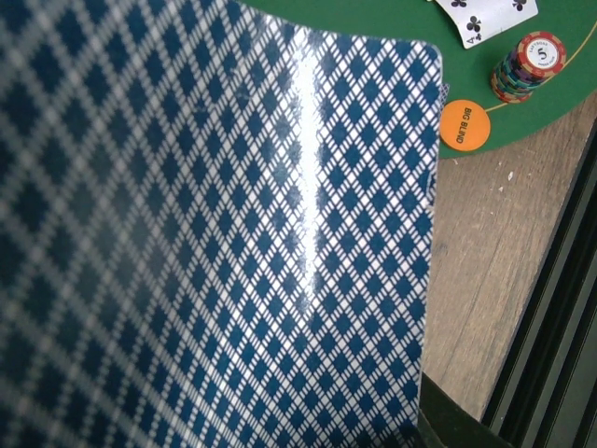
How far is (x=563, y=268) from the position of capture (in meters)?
0.323

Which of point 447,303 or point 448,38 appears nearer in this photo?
point 447,303

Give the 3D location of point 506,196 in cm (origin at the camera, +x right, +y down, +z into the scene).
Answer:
(18.4, -2.8, 32.8)

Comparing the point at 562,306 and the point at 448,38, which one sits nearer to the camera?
the point at 562,306

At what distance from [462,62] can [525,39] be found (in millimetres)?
54

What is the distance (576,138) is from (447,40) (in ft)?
0.498

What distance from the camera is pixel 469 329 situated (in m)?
0.313

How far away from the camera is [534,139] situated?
33.5 centimetres

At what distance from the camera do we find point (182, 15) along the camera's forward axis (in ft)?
0.161

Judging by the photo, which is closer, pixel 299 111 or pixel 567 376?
pixel 299 111

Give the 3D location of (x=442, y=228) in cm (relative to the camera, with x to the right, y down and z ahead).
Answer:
(12.4, 0.1, 32.3)

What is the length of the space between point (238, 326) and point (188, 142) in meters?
0.029

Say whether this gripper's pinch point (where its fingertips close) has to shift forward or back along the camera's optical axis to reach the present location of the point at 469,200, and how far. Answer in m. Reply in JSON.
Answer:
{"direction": "forward", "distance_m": 0.232}

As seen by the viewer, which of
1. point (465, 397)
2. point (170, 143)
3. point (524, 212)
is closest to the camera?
point (170, 143)

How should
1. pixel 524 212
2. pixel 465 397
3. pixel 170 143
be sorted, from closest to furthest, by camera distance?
pixel 170 143 < pixel 465 397 < pixel 524 212

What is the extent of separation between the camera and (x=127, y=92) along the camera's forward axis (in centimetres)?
4.6

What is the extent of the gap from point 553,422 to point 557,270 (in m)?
0.128

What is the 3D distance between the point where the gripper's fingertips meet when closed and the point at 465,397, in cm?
27.4

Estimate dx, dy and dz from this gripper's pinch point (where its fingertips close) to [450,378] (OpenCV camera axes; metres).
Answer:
(0.125, 0.093, 0.212)

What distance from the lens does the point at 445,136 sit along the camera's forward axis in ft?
1.075

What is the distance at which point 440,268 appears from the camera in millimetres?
318

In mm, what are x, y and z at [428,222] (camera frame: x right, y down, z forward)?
(20, -1, 57)

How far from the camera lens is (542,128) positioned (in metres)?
0.337

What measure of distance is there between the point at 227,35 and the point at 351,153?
0.025 metres

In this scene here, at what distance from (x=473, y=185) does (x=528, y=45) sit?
12.1 centimetres

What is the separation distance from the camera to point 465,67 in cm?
33.9

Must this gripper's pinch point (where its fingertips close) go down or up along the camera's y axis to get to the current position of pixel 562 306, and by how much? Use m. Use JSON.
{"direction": "down", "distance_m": 0.035}
